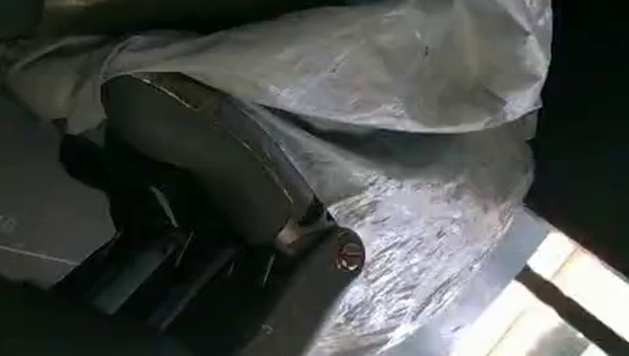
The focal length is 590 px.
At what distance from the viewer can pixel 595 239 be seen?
1.071 feet

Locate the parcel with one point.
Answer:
(401, 44)

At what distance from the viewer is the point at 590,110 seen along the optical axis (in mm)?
357

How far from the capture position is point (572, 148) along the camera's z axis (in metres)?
0.355

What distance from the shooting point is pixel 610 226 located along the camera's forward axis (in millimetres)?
325

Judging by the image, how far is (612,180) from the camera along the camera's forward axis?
335 mm
